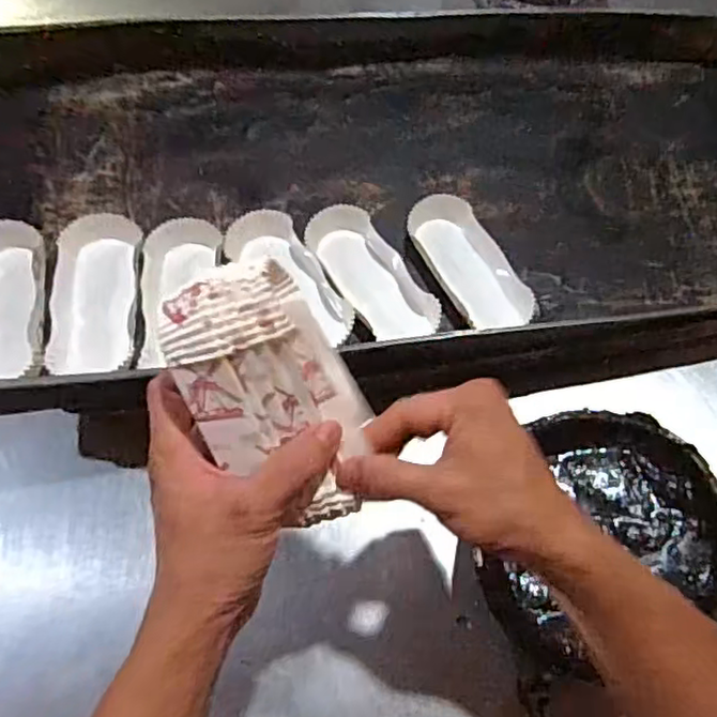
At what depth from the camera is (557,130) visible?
0.732 meters

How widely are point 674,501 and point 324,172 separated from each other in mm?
452

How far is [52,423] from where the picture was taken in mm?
687

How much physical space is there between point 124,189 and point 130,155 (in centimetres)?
3.9

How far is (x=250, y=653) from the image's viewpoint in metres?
0.569

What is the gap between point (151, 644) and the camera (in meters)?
0.355

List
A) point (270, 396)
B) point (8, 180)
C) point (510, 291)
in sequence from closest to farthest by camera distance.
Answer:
point (270, 396) → point (510, 291) → point (8, 180)

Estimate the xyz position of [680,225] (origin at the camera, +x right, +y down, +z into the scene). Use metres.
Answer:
(0.344, -0.144, 0.672)

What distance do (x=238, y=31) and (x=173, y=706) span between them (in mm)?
658

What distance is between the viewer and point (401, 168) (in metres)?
0.690

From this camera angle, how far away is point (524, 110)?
741 millimetres

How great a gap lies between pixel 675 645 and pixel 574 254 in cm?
40.6

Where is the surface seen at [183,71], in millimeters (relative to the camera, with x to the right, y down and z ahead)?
(-176, -304, 750)

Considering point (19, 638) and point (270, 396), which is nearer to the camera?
point (270, 396)

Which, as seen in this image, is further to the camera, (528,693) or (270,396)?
(528,693)

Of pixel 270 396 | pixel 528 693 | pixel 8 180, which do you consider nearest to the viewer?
pixel 270 396

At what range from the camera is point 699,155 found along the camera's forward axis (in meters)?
0.704

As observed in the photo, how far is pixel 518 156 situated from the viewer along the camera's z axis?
71.3 centimetres

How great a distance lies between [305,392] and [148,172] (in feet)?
1.411

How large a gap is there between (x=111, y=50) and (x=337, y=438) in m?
0.559

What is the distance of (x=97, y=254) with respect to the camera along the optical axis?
2.131ft

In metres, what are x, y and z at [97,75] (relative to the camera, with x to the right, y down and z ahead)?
(-0.254, -0.289, 0.738)

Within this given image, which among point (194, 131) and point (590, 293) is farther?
point (194, 131)
